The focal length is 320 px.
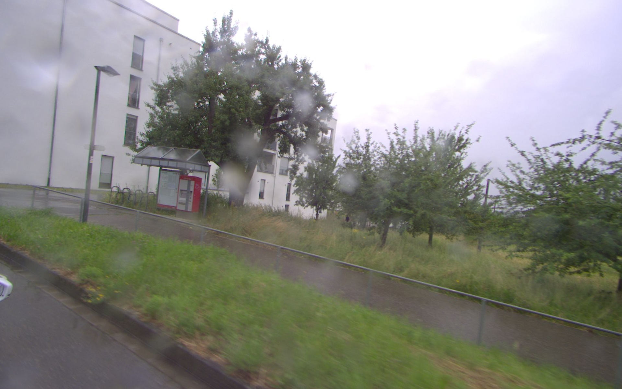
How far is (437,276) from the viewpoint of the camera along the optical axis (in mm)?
9976

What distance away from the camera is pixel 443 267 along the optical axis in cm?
1212

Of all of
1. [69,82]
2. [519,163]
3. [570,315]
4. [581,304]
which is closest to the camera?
[570,315]

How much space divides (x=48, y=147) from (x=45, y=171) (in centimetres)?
154

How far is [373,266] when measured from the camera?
34.4 feet

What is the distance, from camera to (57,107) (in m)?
20.9

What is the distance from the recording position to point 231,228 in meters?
12.5

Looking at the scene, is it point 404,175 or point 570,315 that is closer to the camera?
point 570,315

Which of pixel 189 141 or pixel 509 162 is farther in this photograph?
pixel 189 141

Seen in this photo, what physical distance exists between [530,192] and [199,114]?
16024 mm

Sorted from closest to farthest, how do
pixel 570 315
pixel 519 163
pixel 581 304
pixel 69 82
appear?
pixel 570 315 → pixel 581 304 → pixel 519 163 → pixel 69 82

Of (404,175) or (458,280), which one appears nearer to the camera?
(458,280)

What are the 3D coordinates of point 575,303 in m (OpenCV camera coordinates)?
(7.83, 2.88, 9.53)

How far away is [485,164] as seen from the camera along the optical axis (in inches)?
814

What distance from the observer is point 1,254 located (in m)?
19.8

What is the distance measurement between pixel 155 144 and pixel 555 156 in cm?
1821

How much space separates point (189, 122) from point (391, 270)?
10.4 meters

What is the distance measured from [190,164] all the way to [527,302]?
12840 millimetres

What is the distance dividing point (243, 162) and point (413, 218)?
8.55 metres

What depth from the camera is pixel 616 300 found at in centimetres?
1024

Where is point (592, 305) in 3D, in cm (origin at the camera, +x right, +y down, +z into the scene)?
(850, 299, 970)

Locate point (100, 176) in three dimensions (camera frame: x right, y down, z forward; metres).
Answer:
(-15.88, -1.94, 23.99)

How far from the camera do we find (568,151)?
1191cm
